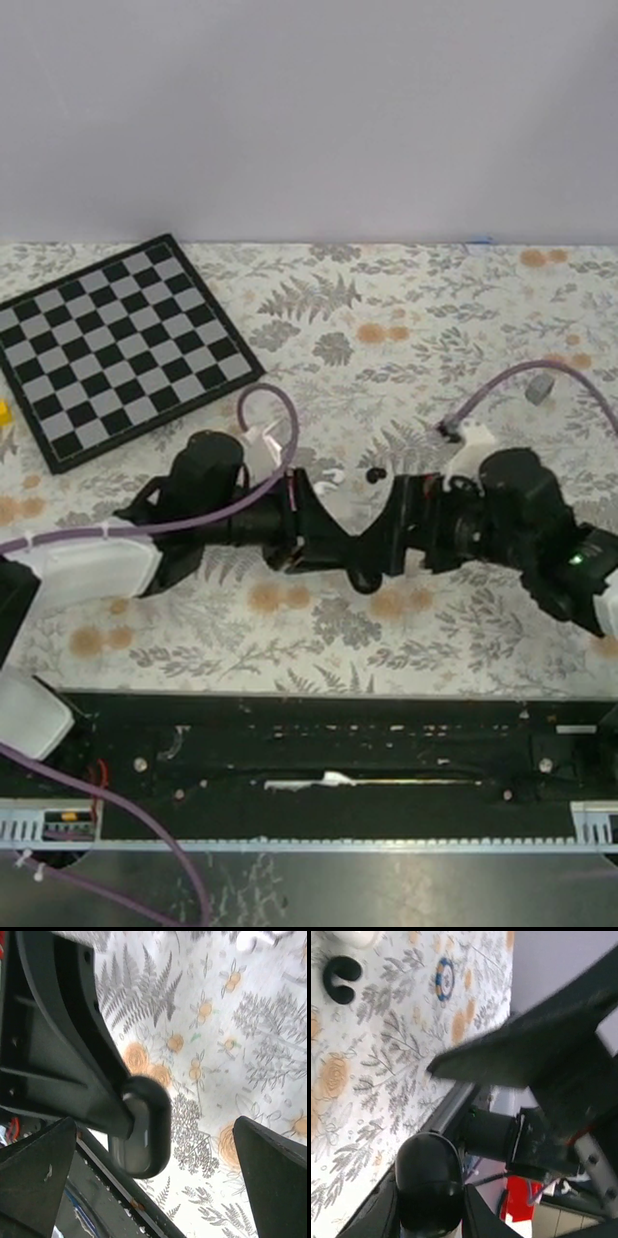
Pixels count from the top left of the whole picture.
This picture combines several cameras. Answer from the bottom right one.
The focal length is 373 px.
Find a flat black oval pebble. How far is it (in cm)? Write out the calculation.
Location: (427, 1184)
Endpoints: (399, 1196), (461, 1190)
Span in pixels = sqrt((461 - 399)**2 + (1196 - 1190)**2) = 62 px
True span ~ 2.2 cm
Distance = focal length * true span / span in pixels = 373 * 2.2 / 62 = 13.2 cm
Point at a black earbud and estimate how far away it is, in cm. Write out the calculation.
Location: (344, 973)
Endpoints: (333, 999), (347, 957)
Span in pixels = sqrt((347 - 333)**2 + (999 - 957)**2) = 44 px
True span ~ 2.5 cm
Distance = focal length * true span / span in pixels = 373 * 2.5 / 44 = 21.2 cm
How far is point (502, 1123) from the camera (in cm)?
46.6
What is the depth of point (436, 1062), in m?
0.17
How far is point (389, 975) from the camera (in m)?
0.28
